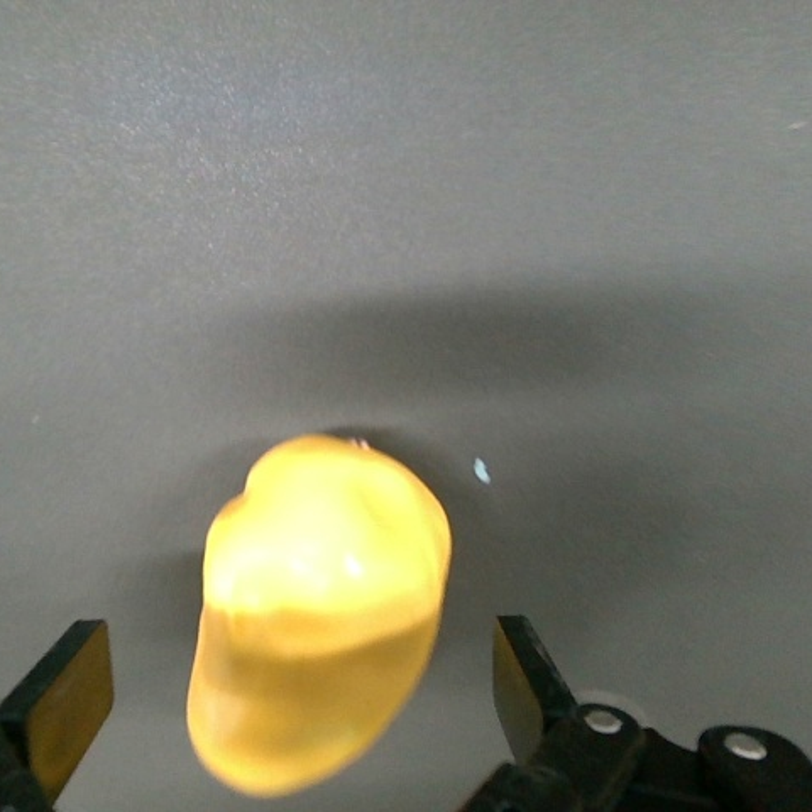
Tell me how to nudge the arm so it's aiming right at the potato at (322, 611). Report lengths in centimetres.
right by 0.5 cm, up by 2.0 cm
